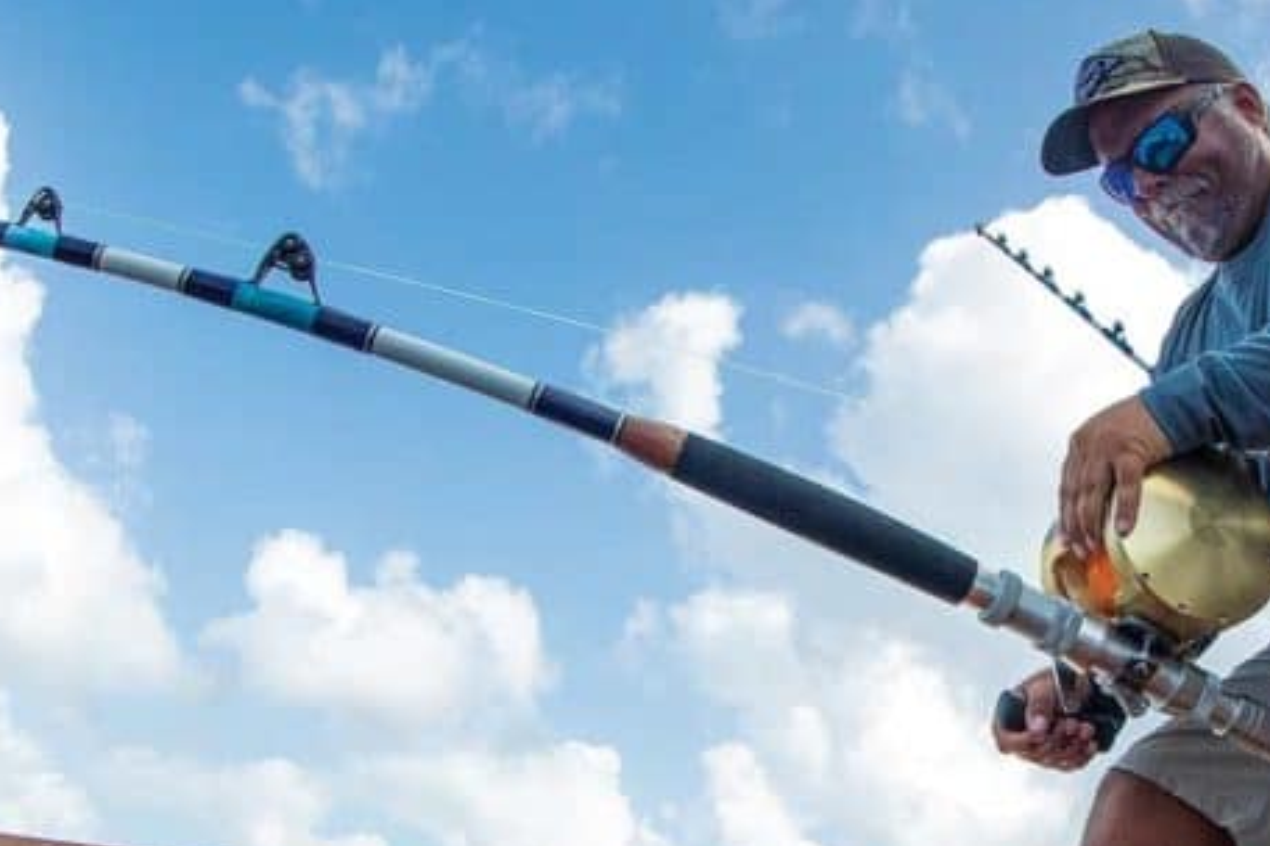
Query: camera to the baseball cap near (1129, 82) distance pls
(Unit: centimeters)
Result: 177.1 cm
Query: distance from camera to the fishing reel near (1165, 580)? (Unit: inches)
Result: 61.7 in
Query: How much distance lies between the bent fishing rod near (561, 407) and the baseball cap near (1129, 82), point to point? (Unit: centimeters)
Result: 58.9 cm
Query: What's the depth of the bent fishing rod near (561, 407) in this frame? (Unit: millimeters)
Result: 1682 mm
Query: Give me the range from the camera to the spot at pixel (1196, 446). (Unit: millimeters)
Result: 1542 mm
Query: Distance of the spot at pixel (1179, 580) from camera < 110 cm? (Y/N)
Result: N
